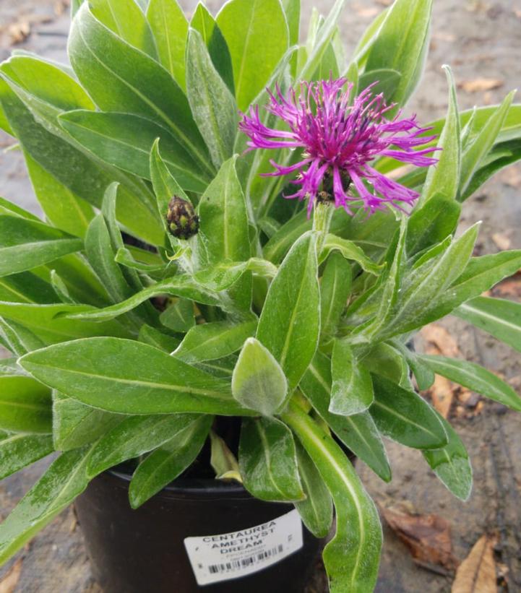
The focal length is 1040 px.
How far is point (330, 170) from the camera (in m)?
0.47
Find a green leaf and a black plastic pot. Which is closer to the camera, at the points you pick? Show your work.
Green leaf: at (128, 378), depth ≈ 47.7 cm
Black plastic pot: at (166, 531), depth ≈ 56.4 cm
Comparison: 47.7 < 56.4
Closer: green leaf
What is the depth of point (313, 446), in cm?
50.8
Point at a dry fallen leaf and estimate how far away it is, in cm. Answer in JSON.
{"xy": [423, 536], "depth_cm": 71.4}
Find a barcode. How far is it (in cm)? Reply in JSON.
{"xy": [245, 561], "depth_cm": 58.2}
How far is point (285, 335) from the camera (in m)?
0.48
